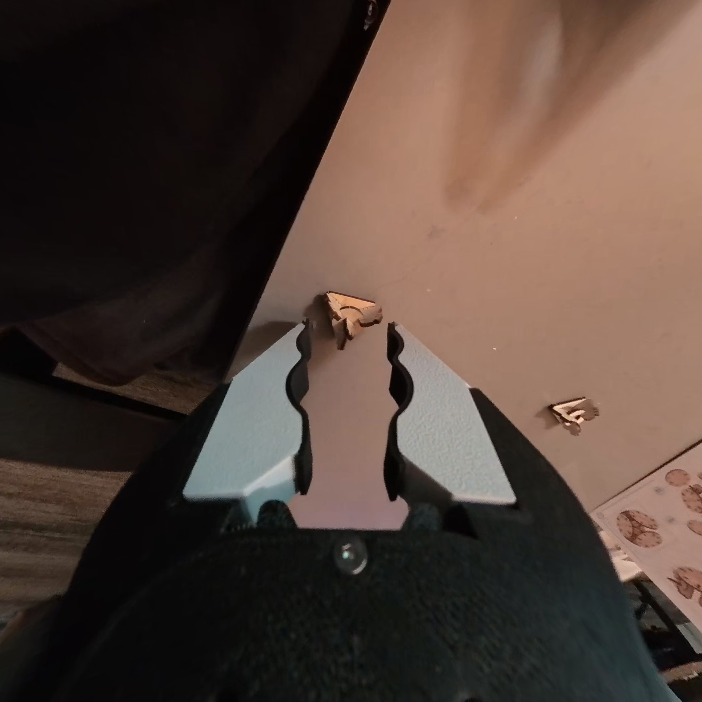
| the grey table at x=532, y=190 depth from viewpoint (metres) | 0.143 |
| 3D distance between the surface at x=691, y=225 and the grey table at x=532, y=190 (metres) | 0.104 |
| distance from camera to the surface at x=202, y=219 (metres) | 0.129 |
| the surface at x=664, y=170 distance from viewpoint (metres) | 0.146 |
| camera depth of the surface at x=483, y=661 (metres) | 0.039 |
